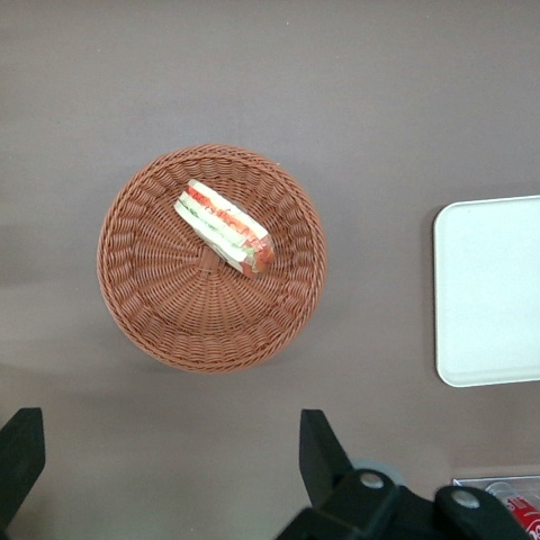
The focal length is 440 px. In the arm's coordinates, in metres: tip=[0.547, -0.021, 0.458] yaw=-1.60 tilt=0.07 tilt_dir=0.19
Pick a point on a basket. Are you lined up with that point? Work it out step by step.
Basket: at (150, 305)
Spot straight below the gripper: (202, 282)
Offset right in the image ~ -0.072 m
Offset up in the image ~ -0.031 m
Image right, in the arm's axes = (cos(yaw), sin(yaw)) = (cos(-1.60), sin(-1.60)) = (-0.029, -1.000)
Image up, in the arm's axes = (-sin(yaw), cos(yaw)) = (1.000, -0.029)
Move = offset right * image right + offset up * image up = -0.072 * (-0.029, -1.000) + (-0.031) * (1.000, -0.029) = (-0.029, 0.073) m
New position = tip + move = (0.547, -0.021) + (-0.029, 0.073) = (0.518, 0.052) m
Distance to move = sqrt((-0.029)**2 + 0.073**2) = 0.079 m
Lined up (within 0.02 m)? 0.079 >= 0.02, so no
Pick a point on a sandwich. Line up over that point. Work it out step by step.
Sandwich: at (225, 227)
Spot straight below the gripper: (202, 282)
Offset right in the image ~ 0.030 m
Offset up in the image ~ 0.074 m
Image right, in the arm's axes = (cos(yaw), sin(yaw)) = (cos(-1.60), sin(-1.60)) = (-0.029, -1.000)
Image up, in the arm's axes = (-sin(yaw), cos(yaw)) = (1.000, -0.029)
Move = offset right * image right + offset up * image up = 0.030 * (-0.029, -1.000) + 0.074 * (1.000, -0.029) = (0.073, -0.032) m
New position = tip + move = (0.547, -0.021) + (0.073, -0.032) = (0.620, -0.053) m
Distance to move = sqrt(0.073**2 + (-0.032)**2) = 0.080 m
Lined up to begin with (within 0.02 m)? 0.080 >= 0.02, so no
